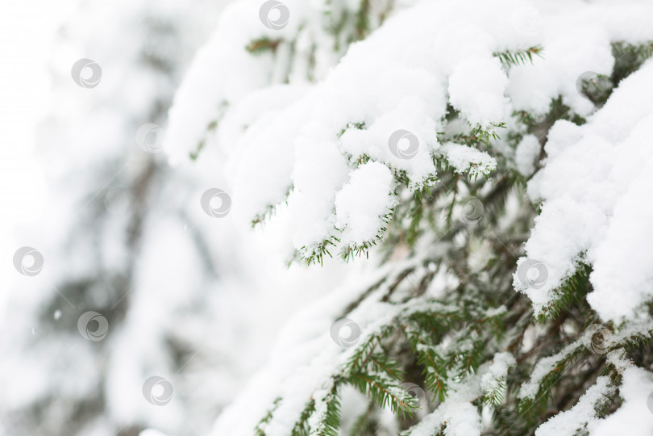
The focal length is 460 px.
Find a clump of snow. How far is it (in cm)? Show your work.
Pixel: (364, 203)
Endpoints: (348, 244), (380, 163)
Apparent size = sqrt((380 - 348)^2 + (244 - 163)^2) = 87 px
Physical size ≈ 10.0 cm
Depth = focal length * physical size / apparent size = 460 * 10.0 / 87 = 52.9 cm
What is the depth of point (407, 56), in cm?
68.1
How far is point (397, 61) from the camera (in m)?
0.679
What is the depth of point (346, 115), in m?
0.628
